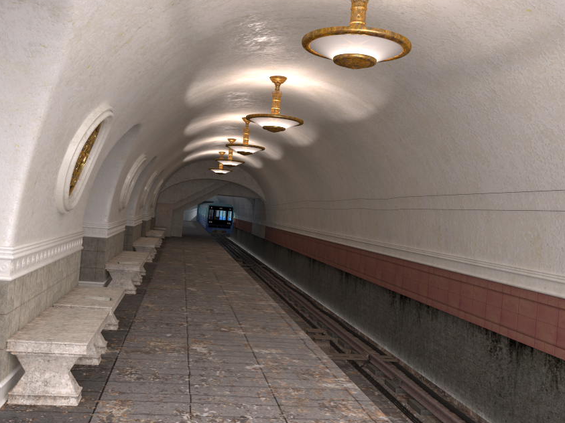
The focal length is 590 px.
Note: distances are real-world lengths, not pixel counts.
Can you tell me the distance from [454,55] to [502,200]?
2.19 meters

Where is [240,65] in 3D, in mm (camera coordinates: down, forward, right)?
(-2253, 9109, -650)

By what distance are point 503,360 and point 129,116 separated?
19.6ft

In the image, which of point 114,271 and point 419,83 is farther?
point 114,271

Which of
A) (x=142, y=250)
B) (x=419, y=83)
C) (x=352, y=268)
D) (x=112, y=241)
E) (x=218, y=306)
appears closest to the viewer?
(x=419, y=83)

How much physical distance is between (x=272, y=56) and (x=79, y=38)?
5.03 meters

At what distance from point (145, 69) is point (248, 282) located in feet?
26.6

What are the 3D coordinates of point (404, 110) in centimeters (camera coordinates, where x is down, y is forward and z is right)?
(-156, 920, 189)

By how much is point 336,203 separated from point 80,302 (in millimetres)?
10619

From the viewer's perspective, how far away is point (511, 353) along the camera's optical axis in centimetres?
788

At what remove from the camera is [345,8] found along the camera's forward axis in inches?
261

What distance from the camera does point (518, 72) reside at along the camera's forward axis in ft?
20.4

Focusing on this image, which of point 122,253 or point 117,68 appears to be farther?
point 122,253

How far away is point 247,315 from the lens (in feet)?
31.0

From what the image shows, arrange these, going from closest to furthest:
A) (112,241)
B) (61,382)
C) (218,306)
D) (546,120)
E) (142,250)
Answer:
(61,382), (546,120), (218,306), (112,241), (142,250)

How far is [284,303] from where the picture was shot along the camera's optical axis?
61.2 ft

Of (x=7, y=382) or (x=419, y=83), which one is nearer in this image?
(x=7, y=382)

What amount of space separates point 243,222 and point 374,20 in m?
34.8

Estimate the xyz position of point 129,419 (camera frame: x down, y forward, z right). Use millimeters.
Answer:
(1582, 4530, -1167)

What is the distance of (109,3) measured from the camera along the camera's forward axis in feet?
13.3

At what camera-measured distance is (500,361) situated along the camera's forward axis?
26.6ft

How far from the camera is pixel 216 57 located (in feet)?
26.6

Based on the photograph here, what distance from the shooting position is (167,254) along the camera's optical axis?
19.6m
